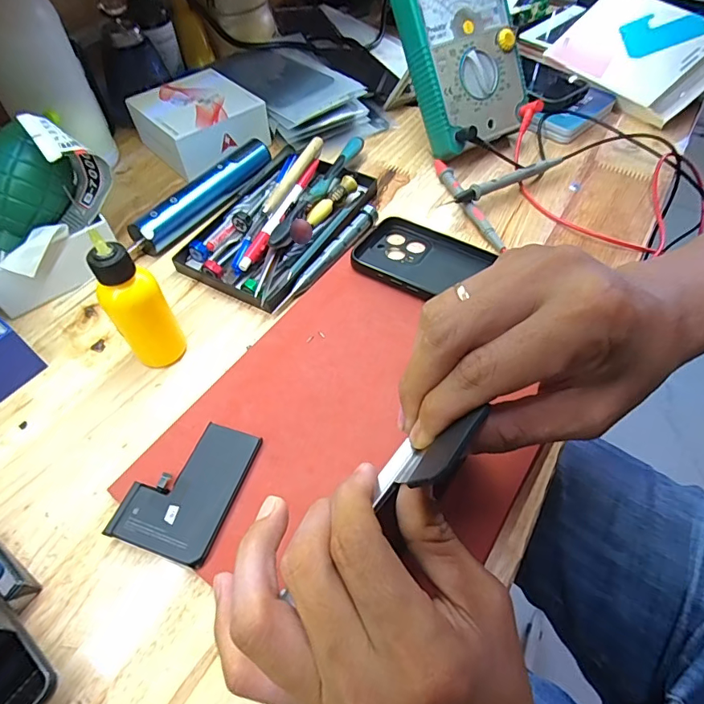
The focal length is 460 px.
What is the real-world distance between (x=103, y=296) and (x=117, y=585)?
161mm

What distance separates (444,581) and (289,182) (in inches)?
13.08

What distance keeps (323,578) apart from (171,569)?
0.133 meters

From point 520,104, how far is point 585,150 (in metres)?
0.080

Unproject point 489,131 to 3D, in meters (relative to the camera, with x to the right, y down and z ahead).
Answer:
(0.132, -0.213, 0.444)

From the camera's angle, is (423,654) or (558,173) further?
(558,173)

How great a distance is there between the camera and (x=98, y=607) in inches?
9.30

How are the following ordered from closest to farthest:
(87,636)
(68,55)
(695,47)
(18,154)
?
1. (87,636)
2. (18,154)
3. (68,55)
4. (695,47)

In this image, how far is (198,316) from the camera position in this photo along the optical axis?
13.78 inches

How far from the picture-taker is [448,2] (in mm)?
411

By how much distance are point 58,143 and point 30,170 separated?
3.5cm

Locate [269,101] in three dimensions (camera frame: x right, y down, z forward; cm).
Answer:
(-8.2, -25.0, 45.9)

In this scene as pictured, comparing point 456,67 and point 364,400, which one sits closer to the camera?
point 364,400

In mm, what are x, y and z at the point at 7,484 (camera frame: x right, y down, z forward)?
(-206, 79, 274)

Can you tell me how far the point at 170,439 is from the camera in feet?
0.929

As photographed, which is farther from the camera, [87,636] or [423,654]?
[87,636]

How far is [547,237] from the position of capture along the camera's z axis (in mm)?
400

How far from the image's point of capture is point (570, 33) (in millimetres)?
539

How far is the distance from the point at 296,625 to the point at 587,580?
35.7cm

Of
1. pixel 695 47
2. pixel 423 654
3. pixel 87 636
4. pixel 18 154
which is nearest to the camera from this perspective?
pixel 423 654

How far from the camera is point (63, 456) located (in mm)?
284

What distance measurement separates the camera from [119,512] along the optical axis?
25.3cm

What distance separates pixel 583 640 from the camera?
1.352 feet
